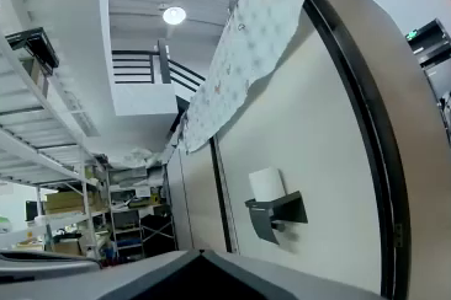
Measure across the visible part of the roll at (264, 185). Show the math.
Real size: about 9.9 cm
Edges: (252, 189), (283, 180)
Apparent size = sqrt((283 - 252)^2 + (189 - 180)^2) = 32 px
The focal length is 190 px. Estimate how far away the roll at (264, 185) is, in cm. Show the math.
Depth = focal length * real size / apparent size = 190 * 9.9 / 32 = 58.8 cm
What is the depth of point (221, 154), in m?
1.133
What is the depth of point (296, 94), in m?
0.449
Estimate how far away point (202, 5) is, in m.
3.999
